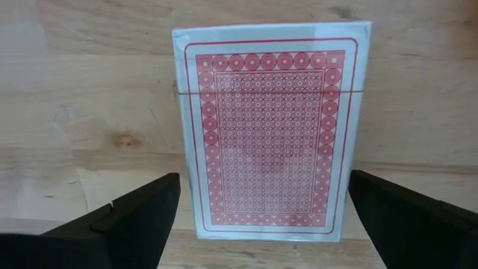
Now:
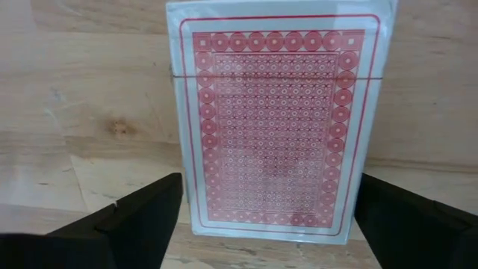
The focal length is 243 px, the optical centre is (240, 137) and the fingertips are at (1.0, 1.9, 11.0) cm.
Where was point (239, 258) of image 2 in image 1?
[239, 261]
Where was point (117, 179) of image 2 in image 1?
[122, 189]
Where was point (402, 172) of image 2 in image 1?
[387, 173]
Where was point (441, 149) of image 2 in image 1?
[419, 152]
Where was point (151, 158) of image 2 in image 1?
[154, 169]
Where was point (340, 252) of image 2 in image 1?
[335, 251]
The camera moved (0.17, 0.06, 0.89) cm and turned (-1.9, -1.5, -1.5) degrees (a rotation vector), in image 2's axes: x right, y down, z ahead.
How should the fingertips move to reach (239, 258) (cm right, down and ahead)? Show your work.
In image 1: (239, 261)
Lens distortion: small
With the camera's turn undone = (239, 261) rotated by (1.9, 1.5, 1.5) degrees = (242, 251)
Disparity in y = 251 - 258 = -7 px, too small to triangulate
Estimated depth: about 13.2 cm
Right of the camera = (x - centre x) * depth / focal length = (239 - 240) * 13.2 / 243 = -0.1 cm
Down from the camera = (y - centre y) * depth / focal length = (258 - 137) * 13.2 / 243 = 6.6 cm
Offset = (right, down, depth) - fingertips = (-0.1, 6.6, 13.2) - (1.0, 1.9, 11.0) = (-1.1, 4.7, 2.2) cm
Would closing now pinch that exact spot? no
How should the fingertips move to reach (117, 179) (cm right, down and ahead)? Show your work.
In image 1: (122, 189)
Lens distortion: small
With the camera's turn undone = (122, 189) rotated by (1.9, 1.5, 1.5) degrees = (129, 177)
Disparity in x = 129 - 117 = 12 px
Pixels from centre = 129 - 240 = -111 px
Depth = (focal length * move right - pixels from centre * move ahead) / disparity = (243 * 0.17 - (-111) * 0.89) / 12 = (41.31 - (-98.79)) / 12 = 140.1 / 12 = 11.7 cm
Right of the camera = (x - centre x) * depth / focal length = (117 - 240) * 11.7 / 243 = -5.9 cm
Down from the camera = (y - centre y) * depth / focal length = (179 - 137) * 11.7 / 243 = 2.0 cm
Offset = (right, down, depth) - fingertips = (-5.9, 2.0, 11.7) - (1.0, 1.9, 11.0) = (-6.9, 0.1, 0.7) cm
Would closing now pinch that exact spot? no
